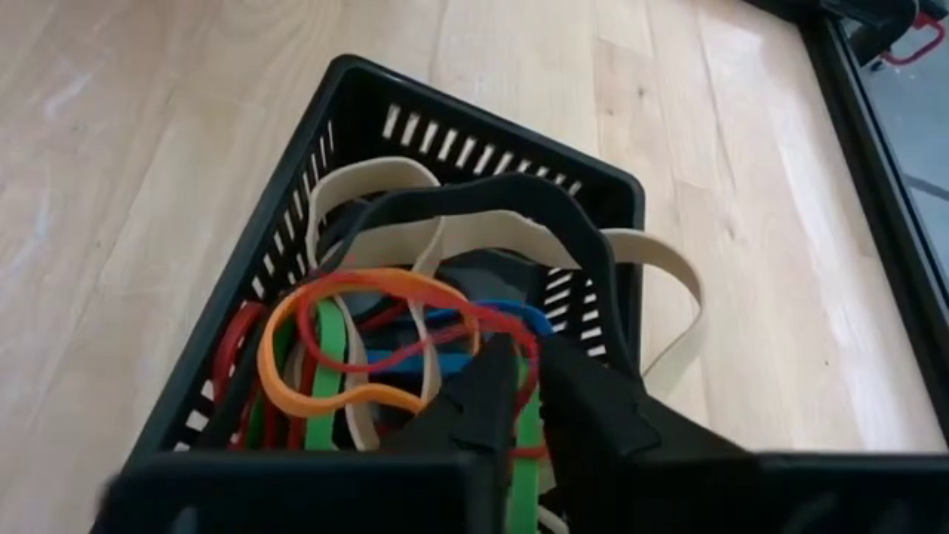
Which direction along the image's vertical axis must the gripper shift to point at the bin at [444, 163]?
=> Up
Would the bin at [444, 163] remain out ahead of the end effector after it moves 100 mm forward? Write 1 for yes and 0 for no.
=> 0
so is the bin at [444, 163] left of the tool tip or what
Write 1 for yes and 0 for no.
=> 1
